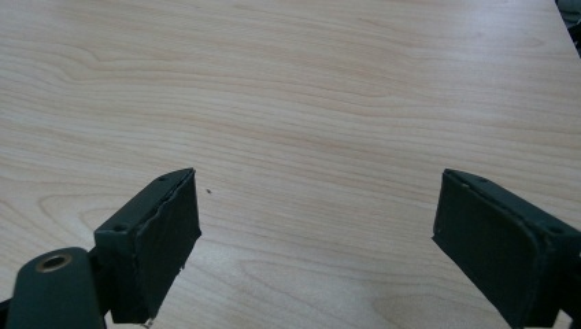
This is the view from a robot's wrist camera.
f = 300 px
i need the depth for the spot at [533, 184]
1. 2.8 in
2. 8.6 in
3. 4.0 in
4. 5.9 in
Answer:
4
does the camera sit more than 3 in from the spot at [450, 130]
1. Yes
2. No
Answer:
1
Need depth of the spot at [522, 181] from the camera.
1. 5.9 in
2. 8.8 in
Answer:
1
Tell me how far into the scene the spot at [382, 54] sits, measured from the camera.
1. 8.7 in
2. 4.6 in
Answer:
1
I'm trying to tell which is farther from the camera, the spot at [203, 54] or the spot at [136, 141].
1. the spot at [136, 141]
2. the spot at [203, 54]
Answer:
2
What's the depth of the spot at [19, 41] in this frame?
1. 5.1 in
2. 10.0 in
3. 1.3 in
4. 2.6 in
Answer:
2
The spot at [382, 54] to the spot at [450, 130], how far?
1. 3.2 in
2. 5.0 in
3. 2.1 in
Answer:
1
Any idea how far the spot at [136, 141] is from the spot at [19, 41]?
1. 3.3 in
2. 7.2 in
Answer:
2
